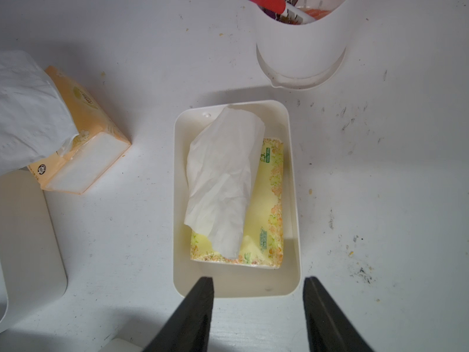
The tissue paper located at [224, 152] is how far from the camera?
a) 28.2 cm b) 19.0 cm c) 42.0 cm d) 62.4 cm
b

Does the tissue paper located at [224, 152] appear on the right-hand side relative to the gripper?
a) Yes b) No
b

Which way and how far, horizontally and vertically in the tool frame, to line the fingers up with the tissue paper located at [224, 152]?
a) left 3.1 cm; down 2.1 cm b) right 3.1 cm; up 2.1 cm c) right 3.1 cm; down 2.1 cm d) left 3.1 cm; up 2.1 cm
d

